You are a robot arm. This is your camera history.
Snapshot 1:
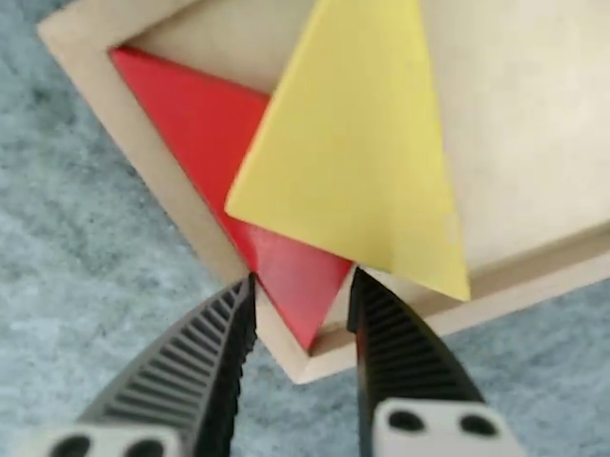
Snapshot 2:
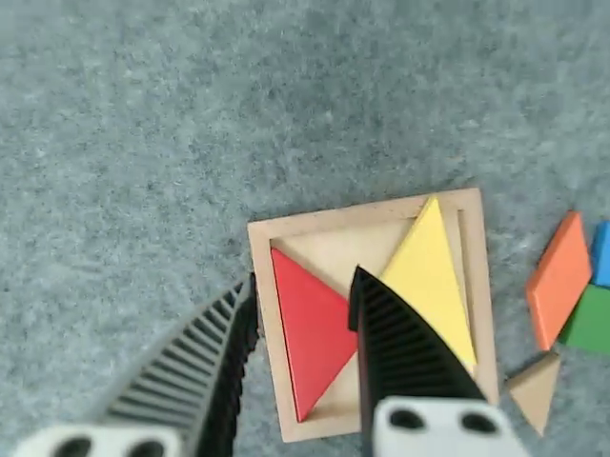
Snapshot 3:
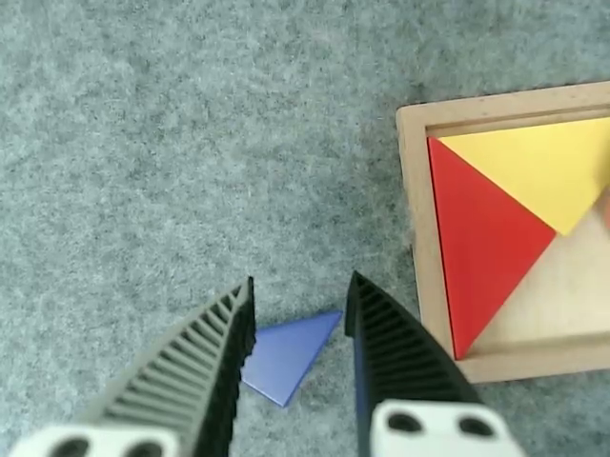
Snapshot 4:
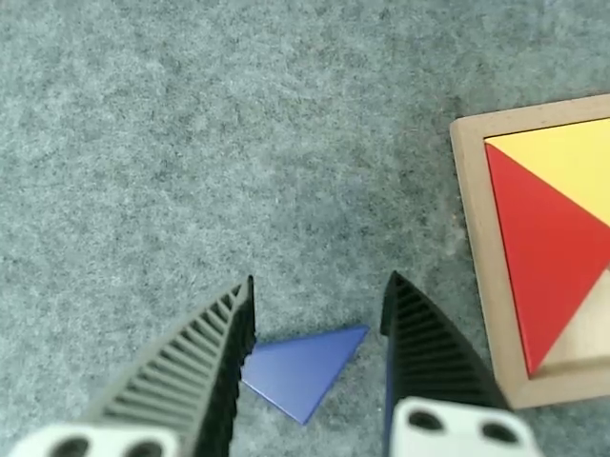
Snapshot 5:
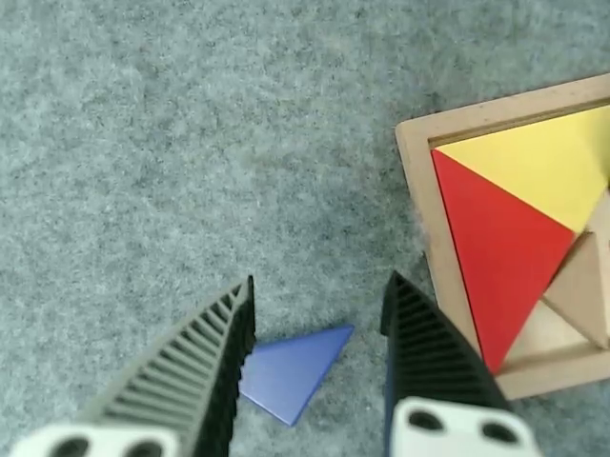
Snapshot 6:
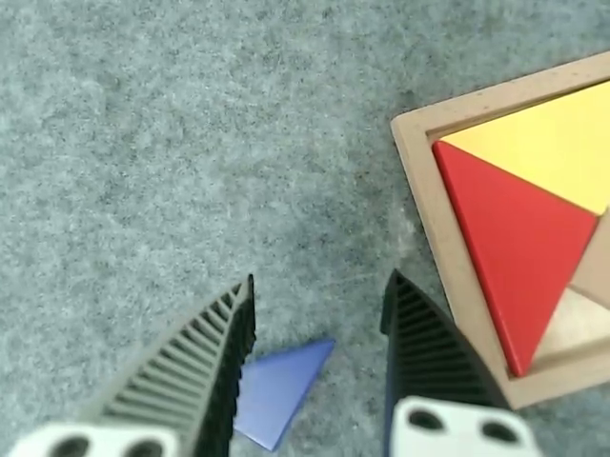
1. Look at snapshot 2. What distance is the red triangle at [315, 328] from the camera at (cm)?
around 22.9 cm
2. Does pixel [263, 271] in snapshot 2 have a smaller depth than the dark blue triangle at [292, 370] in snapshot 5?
no
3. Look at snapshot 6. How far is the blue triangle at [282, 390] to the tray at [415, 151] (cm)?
around 10.8 cm
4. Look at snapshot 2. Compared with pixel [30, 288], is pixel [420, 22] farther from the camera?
no
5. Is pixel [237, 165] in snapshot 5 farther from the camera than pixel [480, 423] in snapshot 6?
yes
